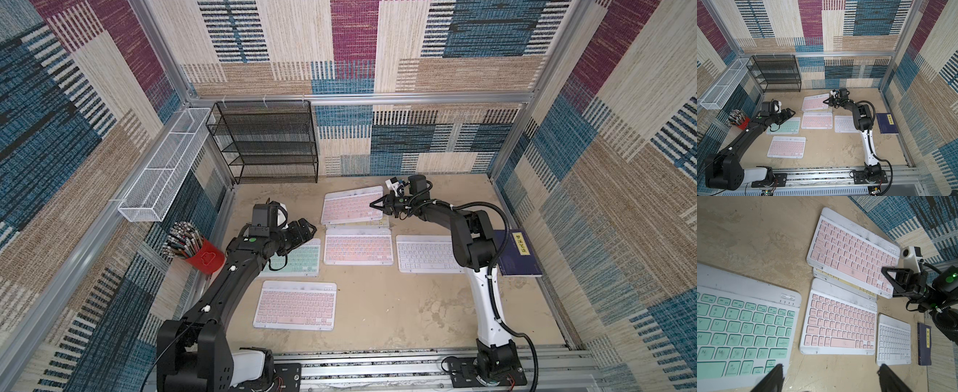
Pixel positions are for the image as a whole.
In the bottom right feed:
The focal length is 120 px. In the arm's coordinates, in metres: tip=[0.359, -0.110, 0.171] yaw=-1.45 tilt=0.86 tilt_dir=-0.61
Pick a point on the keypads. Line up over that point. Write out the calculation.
Keypads: at (838, 321)
Going straight down, the gripper lands at: (782, 332)
Gap right in the image ~ 0.126 m
Gap up in the image ~ 0.012 m
Image right, in the arm's axes = (cos(yaw), sin(yaw)) = (cos(-1.45), sin(-1.45)) = (0.121, -0.993)
Image up, in the arm's axes = (-sin(yaw), cos(yaw)) = (0.993, 0.121)
Move = gap right * image right + gap up * image up = 0.126 * (0.121, -0.993) + 0.012 * (0.993, 0.121) = (0.027, -0.124) m
New position = tip + move = (0.359, -0.110) + (0.027, -0.124) = (0.386, -0.234) m
Length of the move = sqrt(0.027**2 + (-0.124)**2) = 0.127 m
Lined up before moving (within 0.02 m)? 0.127 >= 0.02, so no
